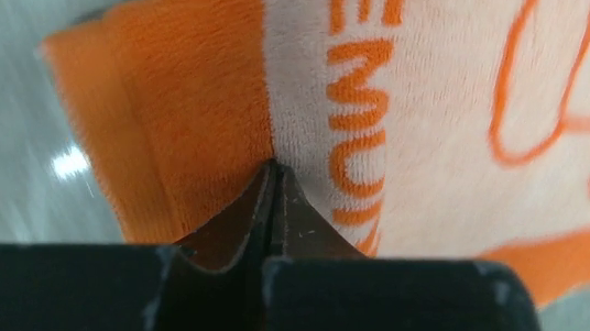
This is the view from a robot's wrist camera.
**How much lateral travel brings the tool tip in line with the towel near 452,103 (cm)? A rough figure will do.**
right 6 centimeters

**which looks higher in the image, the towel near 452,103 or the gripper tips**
the towel near 452,103

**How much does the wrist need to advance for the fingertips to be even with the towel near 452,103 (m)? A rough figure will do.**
approximately 0.03 meters

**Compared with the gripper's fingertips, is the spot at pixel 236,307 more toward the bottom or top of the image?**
bottom

